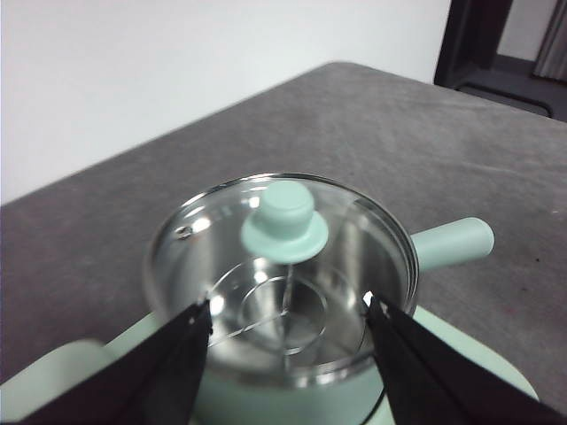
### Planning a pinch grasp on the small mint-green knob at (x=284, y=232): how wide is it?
Around 0.042 metres, I'd say.

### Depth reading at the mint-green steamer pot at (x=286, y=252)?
The camera is 0.215 metres from the mint-green steamer pot at (x=286, y=252).

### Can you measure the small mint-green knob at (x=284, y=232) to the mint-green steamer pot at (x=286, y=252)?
About 0.011 metres, straight-line.

